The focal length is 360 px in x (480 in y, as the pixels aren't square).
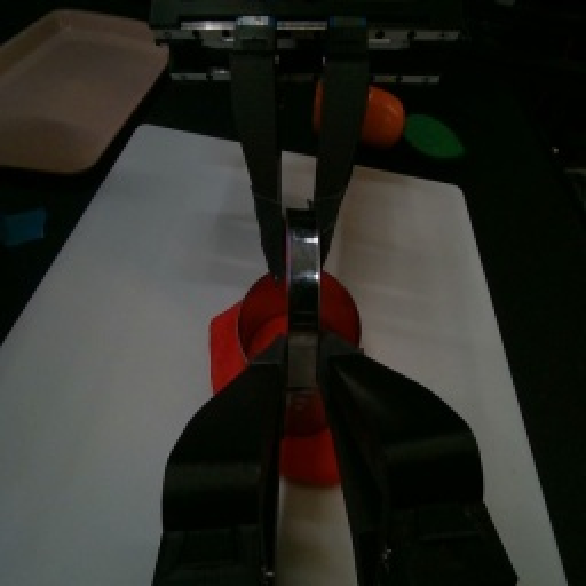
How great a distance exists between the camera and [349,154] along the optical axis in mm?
170

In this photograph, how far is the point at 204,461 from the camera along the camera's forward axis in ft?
0.239

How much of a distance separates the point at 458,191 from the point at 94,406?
0.907ft

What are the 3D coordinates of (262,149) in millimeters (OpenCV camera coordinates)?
(-16, -52, 168)

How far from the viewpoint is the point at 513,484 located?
17.0 centimetres

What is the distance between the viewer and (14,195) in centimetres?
23.6

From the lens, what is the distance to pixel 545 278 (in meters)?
0.250

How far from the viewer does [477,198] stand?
28.9cm

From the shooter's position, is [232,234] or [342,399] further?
[232,234]

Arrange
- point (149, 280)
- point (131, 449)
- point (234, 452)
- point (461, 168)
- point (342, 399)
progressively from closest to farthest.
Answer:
point (234, 452), point (342, 399), point (131, 449), point (149, 280), point (461, 168)

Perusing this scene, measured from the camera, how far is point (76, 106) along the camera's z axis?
295mm

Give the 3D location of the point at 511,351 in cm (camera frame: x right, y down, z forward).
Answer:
(12.9, 2.4, 21.1)

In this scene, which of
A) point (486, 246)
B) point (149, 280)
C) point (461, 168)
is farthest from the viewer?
point (461, 168)

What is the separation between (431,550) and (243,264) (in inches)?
6.76

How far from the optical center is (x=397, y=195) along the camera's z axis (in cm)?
27.6

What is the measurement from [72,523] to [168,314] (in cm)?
8.4

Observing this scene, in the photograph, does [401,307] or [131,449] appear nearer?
[131,449]

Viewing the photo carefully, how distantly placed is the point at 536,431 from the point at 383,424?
0.505ft

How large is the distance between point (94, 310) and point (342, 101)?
0.494 ft

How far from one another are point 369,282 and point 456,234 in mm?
83

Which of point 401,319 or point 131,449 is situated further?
point 401,319

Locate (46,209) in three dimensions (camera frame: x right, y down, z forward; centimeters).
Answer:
(-16.4, -4.4, 23.3)

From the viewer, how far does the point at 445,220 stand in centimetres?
26.6
